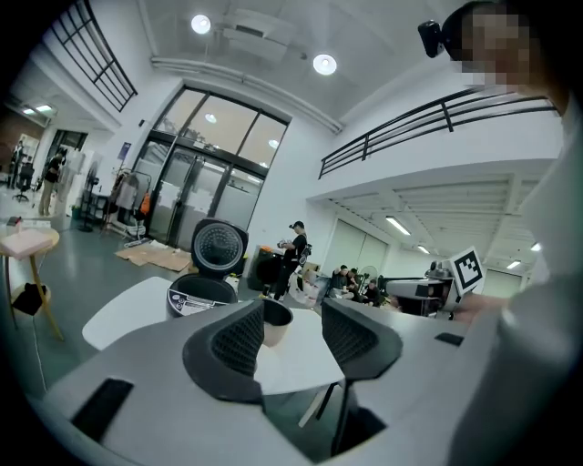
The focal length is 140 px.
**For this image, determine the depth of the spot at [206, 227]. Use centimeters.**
Approximately 57 centimetres

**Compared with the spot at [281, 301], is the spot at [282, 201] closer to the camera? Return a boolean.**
False

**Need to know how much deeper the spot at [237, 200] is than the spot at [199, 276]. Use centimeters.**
Approximately 272 centimetres

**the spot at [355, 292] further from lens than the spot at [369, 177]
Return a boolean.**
True

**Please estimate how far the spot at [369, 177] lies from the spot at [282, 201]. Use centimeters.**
Approximately 213 centimetres

